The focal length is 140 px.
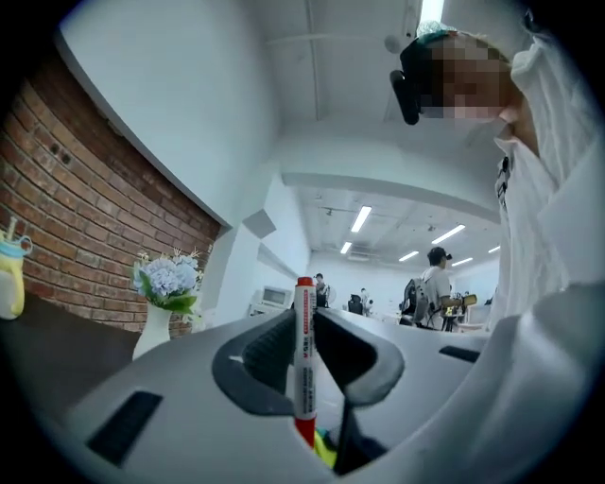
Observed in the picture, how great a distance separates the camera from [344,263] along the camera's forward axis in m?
5.58

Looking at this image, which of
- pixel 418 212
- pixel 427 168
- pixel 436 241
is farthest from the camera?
pixel 436 241

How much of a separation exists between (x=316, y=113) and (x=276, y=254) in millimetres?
2170

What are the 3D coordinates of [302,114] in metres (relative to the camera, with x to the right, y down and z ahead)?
(-0.023, -1.777, 1.615)

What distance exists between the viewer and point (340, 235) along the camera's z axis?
5.00 metres

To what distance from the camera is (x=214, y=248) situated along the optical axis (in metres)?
1.07

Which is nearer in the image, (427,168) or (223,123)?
(223,123)

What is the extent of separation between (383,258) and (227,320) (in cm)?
590.6

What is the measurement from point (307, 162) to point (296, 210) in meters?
1.88

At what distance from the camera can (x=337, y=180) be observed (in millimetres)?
1417

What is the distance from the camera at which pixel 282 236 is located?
8.021 feet

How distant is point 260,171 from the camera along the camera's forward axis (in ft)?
4.31

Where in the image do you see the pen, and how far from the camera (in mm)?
(303, 370), 92 mm

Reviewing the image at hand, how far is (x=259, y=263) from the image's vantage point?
6.802ft

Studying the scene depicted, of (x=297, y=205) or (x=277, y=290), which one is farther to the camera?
(x=297, y=205)

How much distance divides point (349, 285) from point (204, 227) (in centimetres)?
523.7

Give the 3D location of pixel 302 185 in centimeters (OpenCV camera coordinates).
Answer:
(-1.9, -64.8, 159.4)

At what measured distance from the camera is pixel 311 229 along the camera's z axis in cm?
492.6
